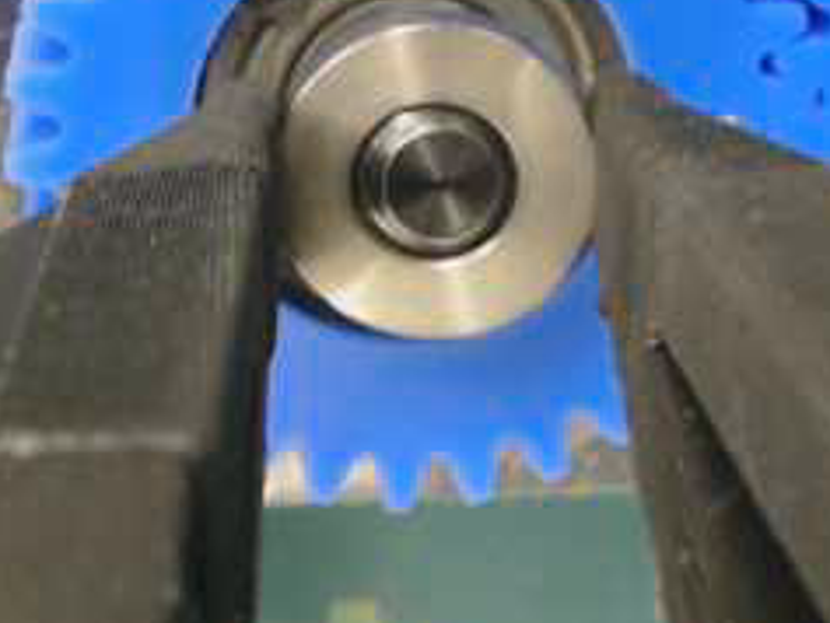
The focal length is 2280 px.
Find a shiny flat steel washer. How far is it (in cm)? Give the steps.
Pixel: (425, 176)
Edges: (439, 19), (439, 337)
Span in pixels = 337 - 19 = 318 px
Actual span ≈ 2.3 cm
Depth = focal length * actual span / span in pixels = 2280 * 2.3 / 318 = 16.5 cm
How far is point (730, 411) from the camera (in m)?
0.115
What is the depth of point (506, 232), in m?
0.161
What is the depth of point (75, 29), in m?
0.174
